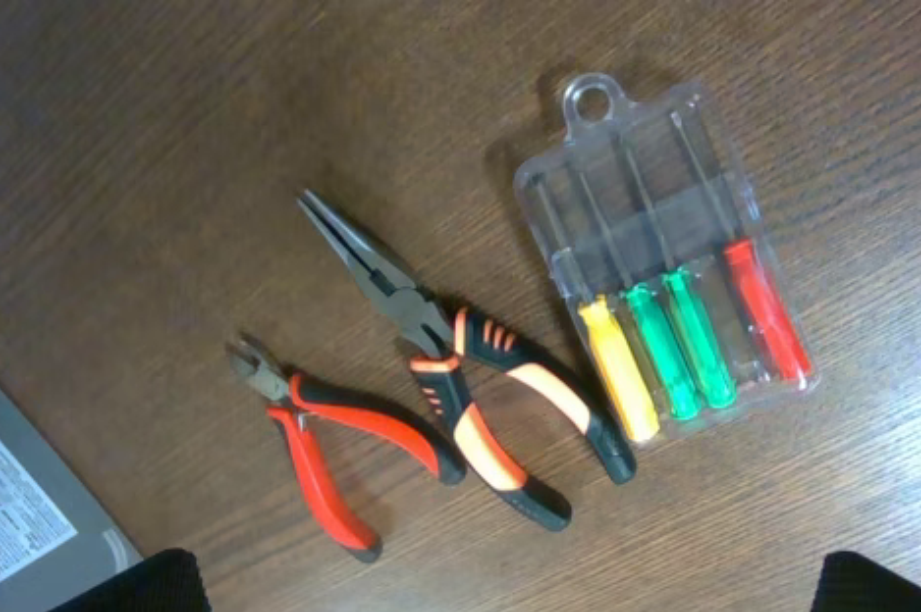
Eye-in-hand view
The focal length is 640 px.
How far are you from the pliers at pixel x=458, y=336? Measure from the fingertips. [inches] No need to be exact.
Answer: 6 inches.
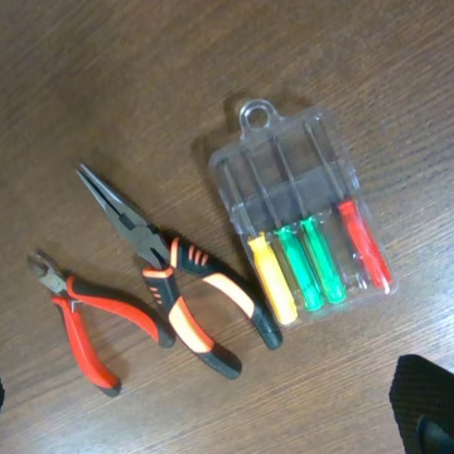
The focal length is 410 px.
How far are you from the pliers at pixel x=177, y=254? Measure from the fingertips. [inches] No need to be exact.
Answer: 6 inches.
